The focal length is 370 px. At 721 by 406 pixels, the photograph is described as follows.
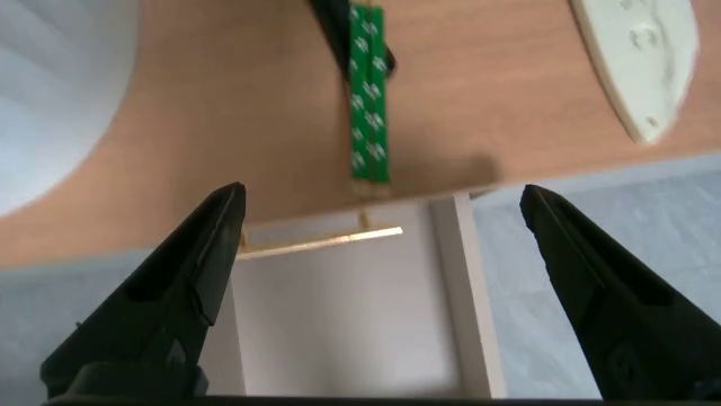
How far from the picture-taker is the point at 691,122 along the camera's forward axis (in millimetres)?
156

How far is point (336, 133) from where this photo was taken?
15.5 centimetres

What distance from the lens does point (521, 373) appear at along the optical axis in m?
0.91

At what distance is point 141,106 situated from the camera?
0.15 meters

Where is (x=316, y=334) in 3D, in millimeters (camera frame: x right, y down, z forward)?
(-67, 204, 567)

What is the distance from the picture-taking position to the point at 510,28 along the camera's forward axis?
157 mm

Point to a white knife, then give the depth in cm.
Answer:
(637, 51), 15.8 cm

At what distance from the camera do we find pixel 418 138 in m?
0.15

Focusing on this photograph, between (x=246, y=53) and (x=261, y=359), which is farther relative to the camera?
(x=261, y=359)

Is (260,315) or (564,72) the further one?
(260,315)

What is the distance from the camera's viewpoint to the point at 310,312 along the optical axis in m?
0.57

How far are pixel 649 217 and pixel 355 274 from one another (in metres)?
0.79

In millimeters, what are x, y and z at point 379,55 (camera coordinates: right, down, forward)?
(8, -63, 156)

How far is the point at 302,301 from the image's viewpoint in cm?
57.0

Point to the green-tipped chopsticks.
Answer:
(368, 96)

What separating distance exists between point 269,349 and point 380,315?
178 mm

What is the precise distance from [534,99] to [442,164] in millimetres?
48

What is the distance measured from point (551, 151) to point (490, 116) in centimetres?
2.9

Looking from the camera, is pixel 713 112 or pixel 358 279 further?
pixel 358 279
